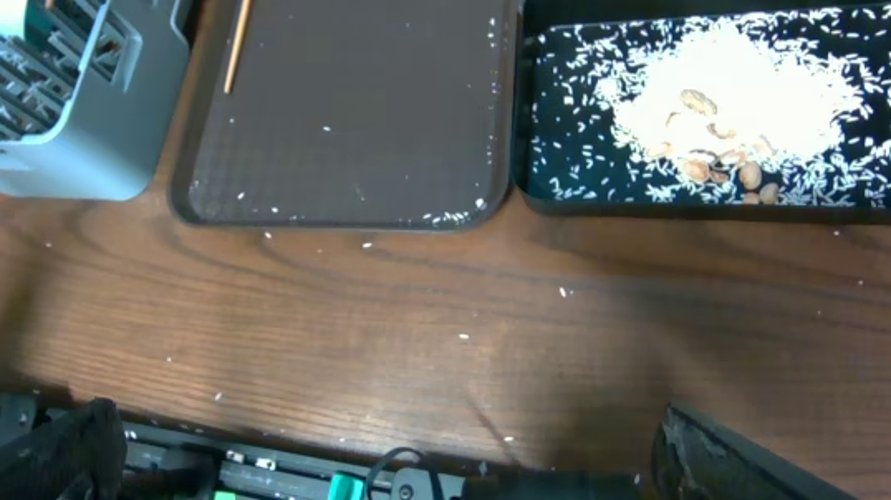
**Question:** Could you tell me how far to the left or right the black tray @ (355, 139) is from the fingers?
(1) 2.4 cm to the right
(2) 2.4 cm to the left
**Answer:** 2

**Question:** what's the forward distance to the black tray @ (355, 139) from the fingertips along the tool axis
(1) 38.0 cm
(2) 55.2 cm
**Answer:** 1

